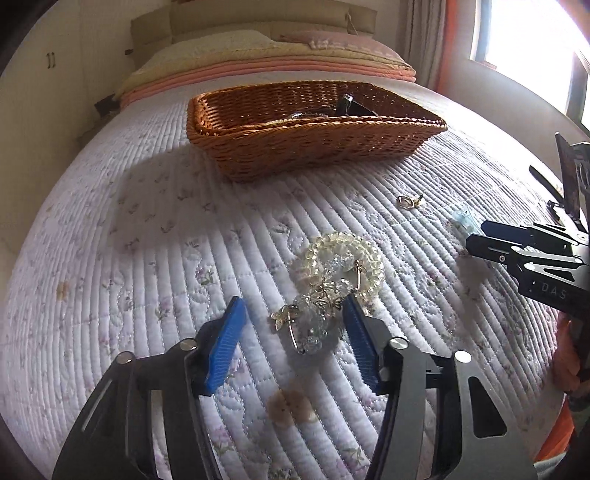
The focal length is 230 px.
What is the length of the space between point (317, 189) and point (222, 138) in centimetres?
9.4

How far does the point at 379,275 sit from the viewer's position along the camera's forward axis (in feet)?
0.439

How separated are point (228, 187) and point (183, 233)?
6.2 cm

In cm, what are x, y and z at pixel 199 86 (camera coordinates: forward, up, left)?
(65.3, 59.9, 36.3)

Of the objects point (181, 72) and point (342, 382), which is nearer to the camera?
point (342, 382)

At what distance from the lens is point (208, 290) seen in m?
0.131

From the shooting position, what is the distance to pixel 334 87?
291mm

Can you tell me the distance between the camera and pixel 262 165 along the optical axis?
0.186 metres

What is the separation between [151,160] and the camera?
243 millimetres

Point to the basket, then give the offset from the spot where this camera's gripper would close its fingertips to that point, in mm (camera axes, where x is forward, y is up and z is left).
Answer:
[306, 142], offset (42, 118, -10)

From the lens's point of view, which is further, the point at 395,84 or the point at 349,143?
the point at 395,84

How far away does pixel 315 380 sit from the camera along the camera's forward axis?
0.099 meters

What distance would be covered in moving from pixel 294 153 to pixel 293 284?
0.113m

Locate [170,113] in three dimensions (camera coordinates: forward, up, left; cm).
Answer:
(39.9, 29.9, 28.3)

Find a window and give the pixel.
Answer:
(534, 44)

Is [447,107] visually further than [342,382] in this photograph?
Yes

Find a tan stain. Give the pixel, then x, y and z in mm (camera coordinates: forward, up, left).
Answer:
[290,404], at (91, -78, 2)

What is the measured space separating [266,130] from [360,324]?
13.3cm

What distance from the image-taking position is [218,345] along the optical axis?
7.7cm

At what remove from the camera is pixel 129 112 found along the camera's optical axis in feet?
1.682
